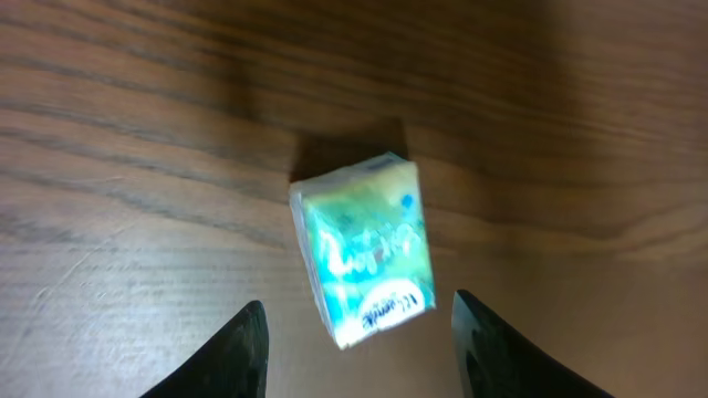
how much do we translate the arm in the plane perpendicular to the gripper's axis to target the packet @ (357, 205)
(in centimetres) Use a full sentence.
The end effector points straight at the packet @ (357, 205) after shifting 0.3 cm to the right and 0.9 cm up.
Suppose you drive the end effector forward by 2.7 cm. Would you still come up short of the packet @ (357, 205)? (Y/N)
Y
